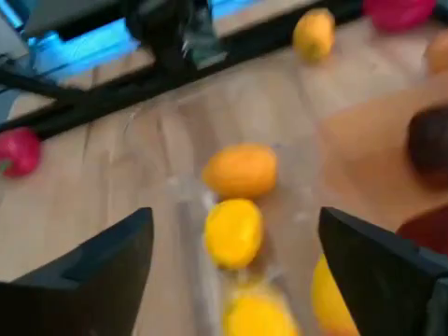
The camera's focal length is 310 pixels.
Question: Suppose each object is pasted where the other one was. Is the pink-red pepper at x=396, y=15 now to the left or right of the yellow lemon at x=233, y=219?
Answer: Left

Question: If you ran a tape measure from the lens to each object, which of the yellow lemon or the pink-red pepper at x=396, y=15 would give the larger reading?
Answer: The pink-red pepper

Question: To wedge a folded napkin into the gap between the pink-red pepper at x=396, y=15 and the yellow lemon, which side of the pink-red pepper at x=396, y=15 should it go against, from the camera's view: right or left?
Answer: Left

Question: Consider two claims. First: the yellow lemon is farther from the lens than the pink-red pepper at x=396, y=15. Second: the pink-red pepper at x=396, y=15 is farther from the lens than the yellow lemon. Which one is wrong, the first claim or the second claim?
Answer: The first claim

